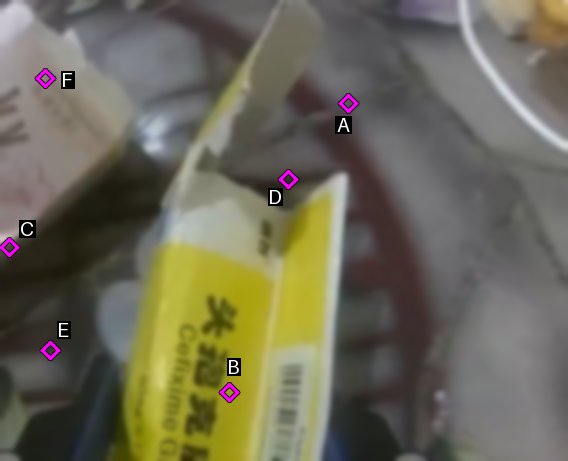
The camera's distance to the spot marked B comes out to 107 mm.
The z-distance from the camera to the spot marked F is 123 mm.
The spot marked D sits 173 mm from the camera.
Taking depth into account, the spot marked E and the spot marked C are 36 mm apart.
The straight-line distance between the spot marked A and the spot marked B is 120 mm.
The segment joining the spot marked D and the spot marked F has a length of 85 mm.
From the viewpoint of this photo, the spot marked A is 187 mm away.
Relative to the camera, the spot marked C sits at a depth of 137 mm.
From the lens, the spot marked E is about 148 mm away.
